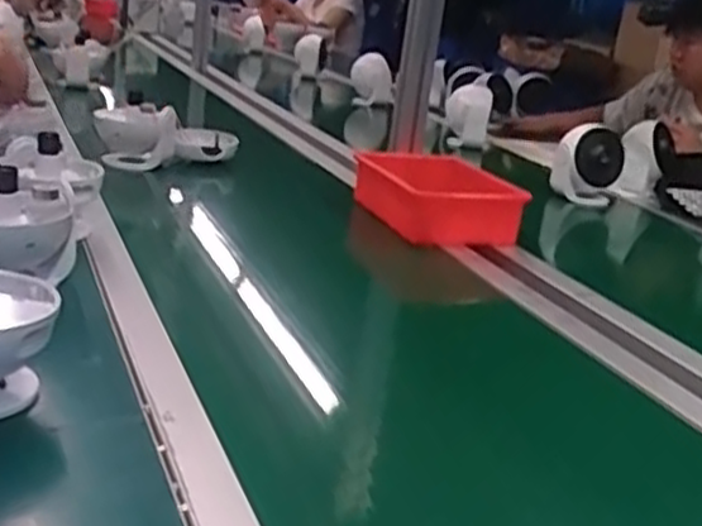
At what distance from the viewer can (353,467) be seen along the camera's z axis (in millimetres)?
1692

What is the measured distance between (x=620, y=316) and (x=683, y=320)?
4.097 ft

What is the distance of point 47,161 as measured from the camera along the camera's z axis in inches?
39.76

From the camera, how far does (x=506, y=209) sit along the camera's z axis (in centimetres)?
118.2

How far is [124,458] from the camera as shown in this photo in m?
0.60

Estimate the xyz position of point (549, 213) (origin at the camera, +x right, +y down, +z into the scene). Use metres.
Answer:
(0.349, -0.088, 1.555)

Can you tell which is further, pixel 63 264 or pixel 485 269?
pixel 485 269

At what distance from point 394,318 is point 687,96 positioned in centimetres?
99.0

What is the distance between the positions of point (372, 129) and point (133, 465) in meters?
1.84

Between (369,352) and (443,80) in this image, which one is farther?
(443,80)

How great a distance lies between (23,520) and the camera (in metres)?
0.54

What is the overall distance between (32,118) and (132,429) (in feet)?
2.38

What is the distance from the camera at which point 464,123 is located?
1854mm

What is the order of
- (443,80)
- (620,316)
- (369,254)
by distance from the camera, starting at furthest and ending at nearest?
(443,80)
(369,254)
(620,316)

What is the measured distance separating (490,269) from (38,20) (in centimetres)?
185.0

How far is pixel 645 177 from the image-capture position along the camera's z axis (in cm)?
159.2

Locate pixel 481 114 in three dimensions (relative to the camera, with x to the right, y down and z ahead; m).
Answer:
(0.270, -0.308, 1.839)

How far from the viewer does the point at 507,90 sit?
7.318ft

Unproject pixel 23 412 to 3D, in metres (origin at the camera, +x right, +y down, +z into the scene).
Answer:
(-0.236, 0.108, 0.648)

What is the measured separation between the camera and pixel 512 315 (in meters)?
1.24

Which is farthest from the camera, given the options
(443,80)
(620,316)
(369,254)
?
(443,80)

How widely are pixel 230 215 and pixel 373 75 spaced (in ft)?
3.14

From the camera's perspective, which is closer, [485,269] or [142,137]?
[485,269]
